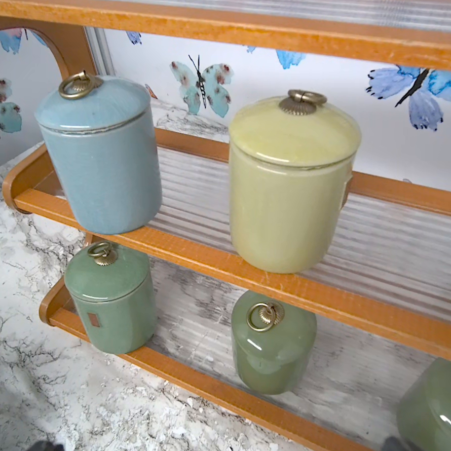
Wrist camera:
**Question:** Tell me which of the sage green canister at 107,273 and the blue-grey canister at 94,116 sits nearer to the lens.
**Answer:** blue-grey canister

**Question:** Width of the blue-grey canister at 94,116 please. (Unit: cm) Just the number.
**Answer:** 7.4

